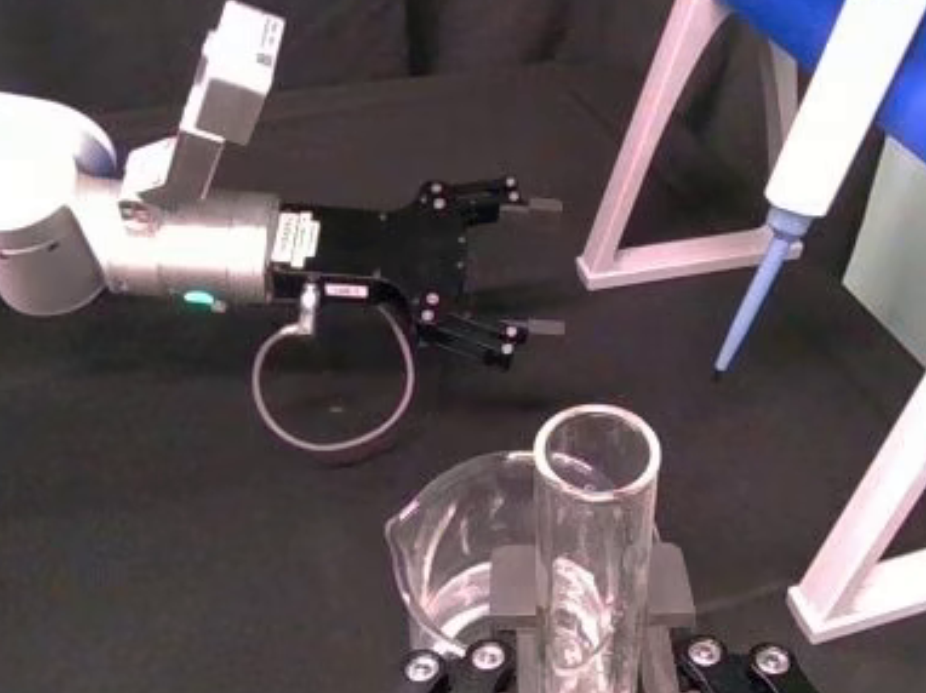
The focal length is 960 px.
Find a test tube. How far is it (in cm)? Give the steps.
Location: (595, 451)
Endpoints: (539, 586), (646, 586)
Apparent size = 646 - 539 = 107 px
Actual size: about 1.5 cm
Depth = focal length * actual size / apparent size = 960 * 1.5 / 107 = 13.5 cm
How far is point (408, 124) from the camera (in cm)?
84.0
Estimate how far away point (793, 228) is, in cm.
44.5
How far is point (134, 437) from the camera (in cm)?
53.4
